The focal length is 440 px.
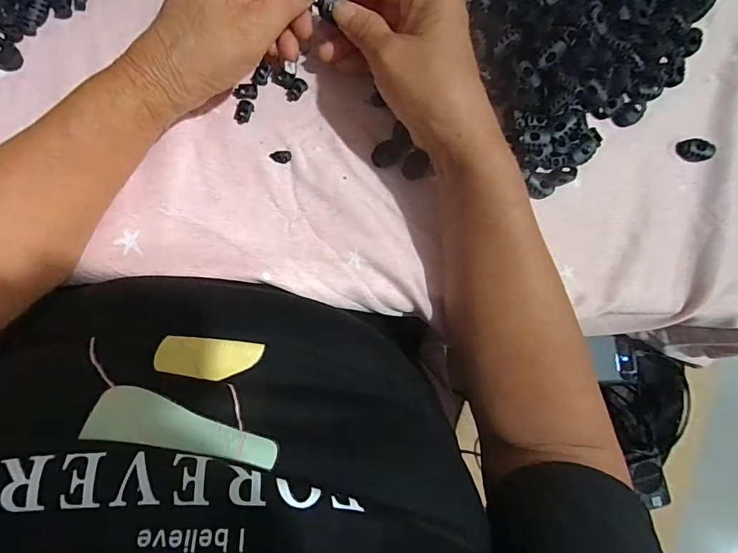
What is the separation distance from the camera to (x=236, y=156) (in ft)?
1.022

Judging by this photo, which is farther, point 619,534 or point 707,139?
point 707,139

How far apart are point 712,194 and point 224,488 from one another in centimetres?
42.0

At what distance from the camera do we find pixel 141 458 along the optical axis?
0.524ft

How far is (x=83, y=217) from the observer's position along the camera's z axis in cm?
26.4

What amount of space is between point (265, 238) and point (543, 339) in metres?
0.196

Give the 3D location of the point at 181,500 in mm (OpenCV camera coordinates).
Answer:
(-69, 82, 157)

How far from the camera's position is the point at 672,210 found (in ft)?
1.219

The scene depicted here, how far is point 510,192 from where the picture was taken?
27.5 cm

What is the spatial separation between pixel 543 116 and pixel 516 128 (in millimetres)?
21

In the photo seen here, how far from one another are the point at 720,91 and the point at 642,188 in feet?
0.359

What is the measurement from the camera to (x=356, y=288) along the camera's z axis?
321mm

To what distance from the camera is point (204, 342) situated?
0.230 meters

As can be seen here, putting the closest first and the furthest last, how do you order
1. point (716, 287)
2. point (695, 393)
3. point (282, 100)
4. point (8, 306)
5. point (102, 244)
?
point (8, 306) < point (102, 244) < point (282, 100) < point (716, 287) < point (695, 393)

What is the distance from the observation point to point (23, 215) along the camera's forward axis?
0.235m

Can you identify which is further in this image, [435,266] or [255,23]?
[435,266]

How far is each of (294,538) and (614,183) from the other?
1.146 ft

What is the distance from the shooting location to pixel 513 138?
1.122ft

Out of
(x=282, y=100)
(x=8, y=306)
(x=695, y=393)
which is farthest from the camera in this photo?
(x=695, y=393)

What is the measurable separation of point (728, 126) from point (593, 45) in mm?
144

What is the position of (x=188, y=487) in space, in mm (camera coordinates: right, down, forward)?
(-67, 78, 159)

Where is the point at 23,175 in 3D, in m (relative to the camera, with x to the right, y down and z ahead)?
(-0.193, -0.057, 0.232)

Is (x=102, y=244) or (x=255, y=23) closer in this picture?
(x=255, y=23)
